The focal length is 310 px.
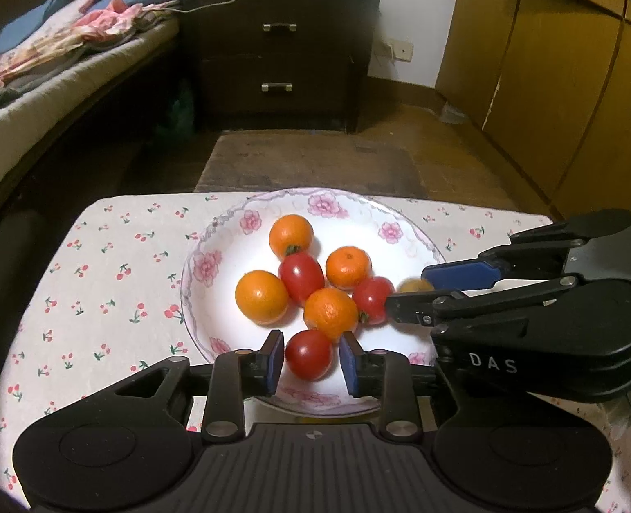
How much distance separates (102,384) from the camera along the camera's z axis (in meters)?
0.154

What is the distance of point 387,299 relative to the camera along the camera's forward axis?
0.590ft

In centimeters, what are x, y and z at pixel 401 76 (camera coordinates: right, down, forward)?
(38.9, -81.7, 117.6)

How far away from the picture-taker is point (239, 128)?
3.032 feet

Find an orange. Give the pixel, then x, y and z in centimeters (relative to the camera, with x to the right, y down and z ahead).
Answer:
(330,312), at (0.9, 3.3, 17.5)

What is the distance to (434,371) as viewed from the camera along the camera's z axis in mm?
93

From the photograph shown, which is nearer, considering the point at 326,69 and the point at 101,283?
the point at 101,283

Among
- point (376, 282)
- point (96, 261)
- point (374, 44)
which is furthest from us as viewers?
point (374, 44)

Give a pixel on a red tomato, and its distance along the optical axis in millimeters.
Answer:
[308,354], 162 millimeters

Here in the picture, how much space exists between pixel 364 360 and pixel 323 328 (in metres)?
0.067

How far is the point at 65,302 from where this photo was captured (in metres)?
0.189

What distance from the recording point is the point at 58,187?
270 millimetres

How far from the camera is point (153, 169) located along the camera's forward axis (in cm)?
65.4

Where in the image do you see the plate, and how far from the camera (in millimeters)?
[200,287], 190 millimeters

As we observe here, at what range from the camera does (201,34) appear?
2.176ft

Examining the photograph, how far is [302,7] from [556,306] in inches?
35.86

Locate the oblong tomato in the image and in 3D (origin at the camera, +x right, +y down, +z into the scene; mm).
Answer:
(301, 277), at (-9, 13, 197)

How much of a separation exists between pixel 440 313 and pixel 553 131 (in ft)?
2.786

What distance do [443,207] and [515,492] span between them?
0.296m

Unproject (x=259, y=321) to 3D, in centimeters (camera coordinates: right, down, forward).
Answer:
(-3.5, 4.1, 18.6)

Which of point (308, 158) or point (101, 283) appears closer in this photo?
point (101, 283)

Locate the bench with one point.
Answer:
(90, 279)
